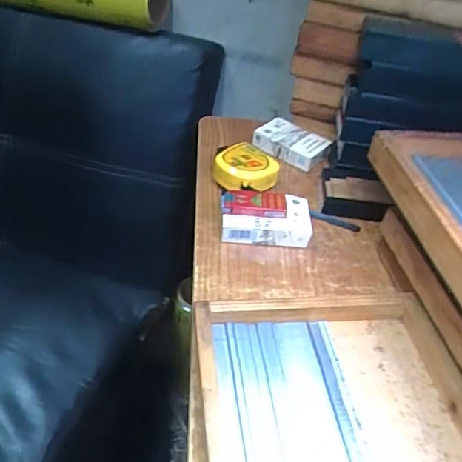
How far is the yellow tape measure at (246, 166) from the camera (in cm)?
53.4
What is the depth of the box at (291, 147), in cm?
59.5
